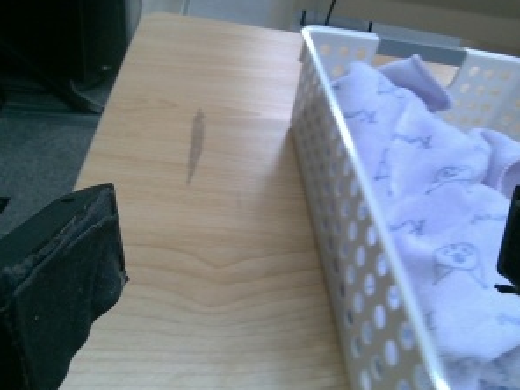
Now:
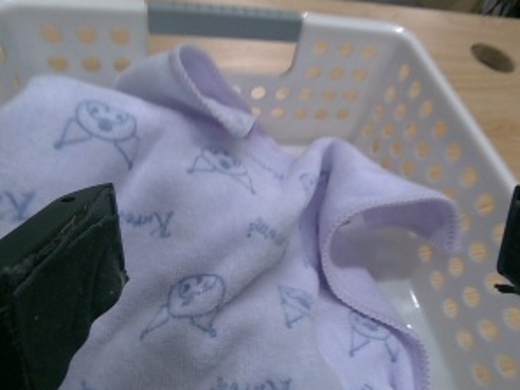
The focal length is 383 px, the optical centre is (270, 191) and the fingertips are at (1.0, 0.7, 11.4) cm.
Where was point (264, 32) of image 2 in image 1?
[442, 57]
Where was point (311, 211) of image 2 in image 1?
[489, 160]
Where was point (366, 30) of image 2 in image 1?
[506, 61]
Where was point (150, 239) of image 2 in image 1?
[418, 151]
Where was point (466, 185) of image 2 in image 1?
out of view
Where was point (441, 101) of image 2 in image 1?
out of view
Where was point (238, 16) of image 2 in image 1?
[429, 46]
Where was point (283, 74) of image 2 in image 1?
[447, 87]
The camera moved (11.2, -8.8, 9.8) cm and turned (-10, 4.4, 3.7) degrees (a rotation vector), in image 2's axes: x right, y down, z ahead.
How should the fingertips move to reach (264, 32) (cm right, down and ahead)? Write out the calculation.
Same point in image 1: (442, 57)
Lens distortion: small
Without the rotation = (442, 57) rotated by (10, -4.4, -3.7) degrees = (409, -29)
Shift in x = 409 − 264 = 145 px
Pixels from centre = 409 − 270 = 139 px
Depth = (focal length × move right − pixels from centre × move ahead) / shift = (383 × 11.2 − 139 × 9.8) / 145 = (4289.6 − 1362.2) / 145 = 2927.4 / 145 = 20.2 cm
Right of the camera = (x − centre x) × depth / focal length = (264 − 270) × 20.2 / 383 = -0.3 cm
Down from the camera = (y − centre y) × depth / focal length = (32 − 191) × 20.2 / 383 = -8.4 cm
From the fingertips = (right, down, depth) − fingertips = (-0.3, -8.4, 20.2) − (1.0, 0.7, 11.4) = (-1.3, -9.1, 8.8) cm
Between the fingers? no
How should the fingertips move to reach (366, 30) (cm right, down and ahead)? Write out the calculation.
Same point in image 1: (506, 61)
Lens distortion: small
Without the rotation = (506, 61) rotated by (10, -4.4, -3.7) degrees = (473, -26)
Shift in x = 473 − 366 = 107 px
Pixels from centre = 473 − 270 = 203 px
Depth = (focal length × move right − pixels from centre × move ahead) / shift = (383 × 11.2 − 203 × 9.8) / 107 = (4289.6 − 1989.4) / 107 = 2300.2 / 107 = 21.5 cm
Right of the camera = (x − centre x) × depth / focal length = (366 − 270) × 21.5 / 383 = 5.4 cm
Down from the camera = (y − centre y) × depth / focal length = (30 − 191) × 21.5 / 383 = -9.0 cm
From the fingertips = (right, down, depth) − fingertips = (5.4, -9.0, 21.5) − (1.0, 0.7, 11.4) = (4.4, -9.7, 10.1) cm
Between the fingers? no
